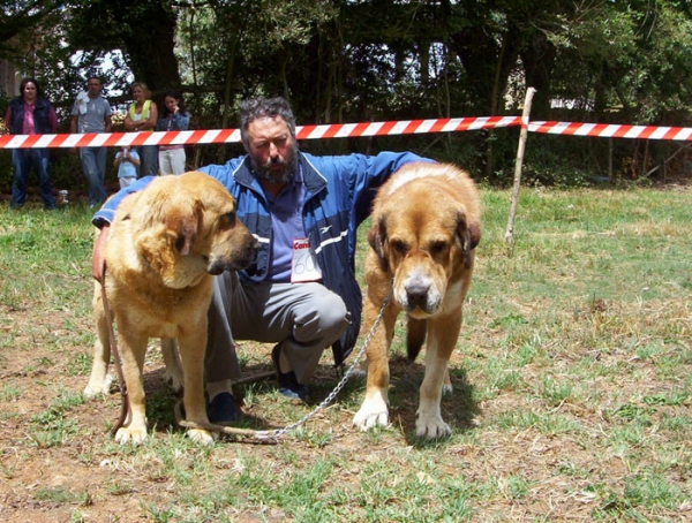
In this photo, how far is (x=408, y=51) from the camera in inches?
597

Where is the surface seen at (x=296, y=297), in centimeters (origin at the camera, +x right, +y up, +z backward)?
(-26, -20, -399)

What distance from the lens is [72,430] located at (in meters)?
3.57

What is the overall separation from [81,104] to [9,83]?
26.7ft

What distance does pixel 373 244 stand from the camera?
369cm

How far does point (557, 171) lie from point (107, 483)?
44.4 ft

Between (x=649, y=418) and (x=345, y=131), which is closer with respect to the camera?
(x=649, y=418)

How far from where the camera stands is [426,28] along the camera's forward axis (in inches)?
560

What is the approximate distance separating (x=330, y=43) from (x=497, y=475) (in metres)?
12.2

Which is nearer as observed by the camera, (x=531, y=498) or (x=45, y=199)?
(x=531, y=498)

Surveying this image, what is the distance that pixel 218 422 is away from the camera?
12.4 feet

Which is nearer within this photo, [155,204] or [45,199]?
[155,204]

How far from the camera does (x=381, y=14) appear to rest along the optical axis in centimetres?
1401

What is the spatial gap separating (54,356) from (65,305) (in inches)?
43.5

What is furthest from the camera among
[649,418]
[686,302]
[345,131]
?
[345,131]

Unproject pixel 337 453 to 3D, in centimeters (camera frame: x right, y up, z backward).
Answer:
(-4, -88, -340)

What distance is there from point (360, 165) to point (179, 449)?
1984 mm

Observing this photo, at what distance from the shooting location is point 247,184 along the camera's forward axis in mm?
4102

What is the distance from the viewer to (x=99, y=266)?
11.5ft

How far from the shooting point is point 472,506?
288 cm

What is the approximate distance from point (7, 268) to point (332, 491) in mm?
4891

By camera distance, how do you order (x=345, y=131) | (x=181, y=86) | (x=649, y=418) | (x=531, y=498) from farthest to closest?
(x=181, y=86), (x=345, y=131), (x=649, y=418), (x=531, y=498)

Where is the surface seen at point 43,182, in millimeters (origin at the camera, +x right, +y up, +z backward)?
(-4459, 1164, -10891)
